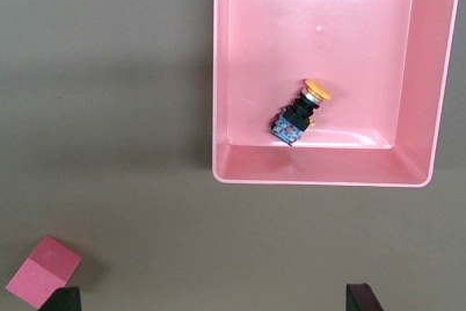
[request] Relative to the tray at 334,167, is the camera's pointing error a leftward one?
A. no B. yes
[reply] B
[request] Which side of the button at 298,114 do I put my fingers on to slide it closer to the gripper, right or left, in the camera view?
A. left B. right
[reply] B
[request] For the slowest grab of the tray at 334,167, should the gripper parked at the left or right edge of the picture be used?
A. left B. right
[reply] A
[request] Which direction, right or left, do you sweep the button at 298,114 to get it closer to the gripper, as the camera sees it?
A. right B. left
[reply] B
